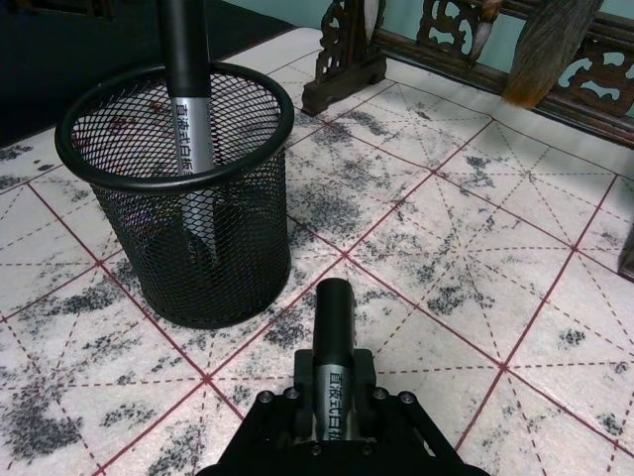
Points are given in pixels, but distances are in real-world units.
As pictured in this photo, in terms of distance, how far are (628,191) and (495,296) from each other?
15.0 cm

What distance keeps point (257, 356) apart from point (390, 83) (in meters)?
0.288

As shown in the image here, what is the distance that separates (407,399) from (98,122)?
0.550ft

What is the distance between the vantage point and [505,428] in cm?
16.7

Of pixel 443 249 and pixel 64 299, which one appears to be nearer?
pixel 64 299

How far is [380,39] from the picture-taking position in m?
0.297

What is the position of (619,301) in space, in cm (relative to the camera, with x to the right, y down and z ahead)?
(16.6, 3.5, 21.0)

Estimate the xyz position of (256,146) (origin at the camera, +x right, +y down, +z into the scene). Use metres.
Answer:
(-0.030, -0.047, 0.201)

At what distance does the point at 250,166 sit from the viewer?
13.4 centimetres

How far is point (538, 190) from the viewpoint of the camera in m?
0.269

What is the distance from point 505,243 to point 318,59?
0.196m

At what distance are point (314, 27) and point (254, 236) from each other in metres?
0.376

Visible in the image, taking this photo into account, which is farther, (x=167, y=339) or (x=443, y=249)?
(x=443, y=249)

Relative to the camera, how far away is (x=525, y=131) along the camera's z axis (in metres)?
0.317

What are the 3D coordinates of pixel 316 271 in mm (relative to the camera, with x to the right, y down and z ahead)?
(1, 19, 221)

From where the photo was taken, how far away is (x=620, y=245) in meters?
0.237

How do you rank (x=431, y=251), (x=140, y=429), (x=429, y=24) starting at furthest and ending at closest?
1. (x=429, y=24)
2. (x=431, y=251)
3. (x=140, y=429)

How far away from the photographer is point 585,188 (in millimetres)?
272

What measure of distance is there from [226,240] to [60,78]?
322 mm

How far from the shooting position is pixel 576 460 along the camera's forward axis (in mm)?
159

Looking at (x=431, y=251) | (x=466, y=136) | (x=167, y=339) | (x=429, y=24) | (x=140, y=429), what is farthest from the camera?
(x=466, y=136)

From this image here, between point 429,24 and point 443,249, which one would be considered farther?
point 429,24

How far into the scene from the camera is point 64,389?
17.2 centimetres
